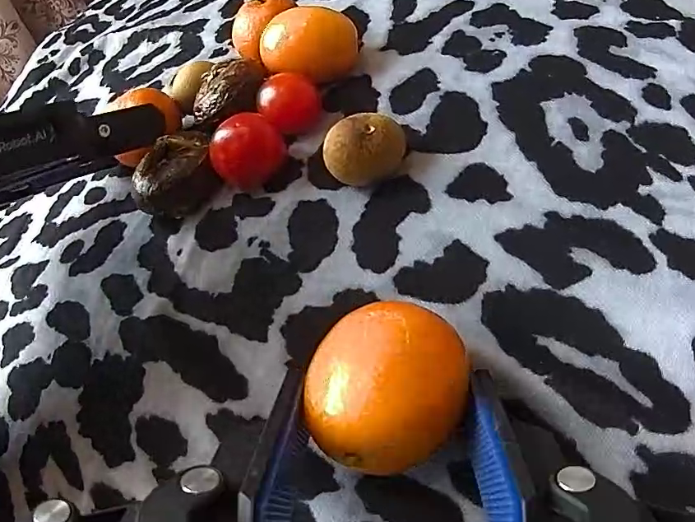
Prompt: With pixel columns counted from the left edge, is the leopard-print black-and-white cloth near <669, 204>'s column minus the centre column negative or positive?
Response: positive

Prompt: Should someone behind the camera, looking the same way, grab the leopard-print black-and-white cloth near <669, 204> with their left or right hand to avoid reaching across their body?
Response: right

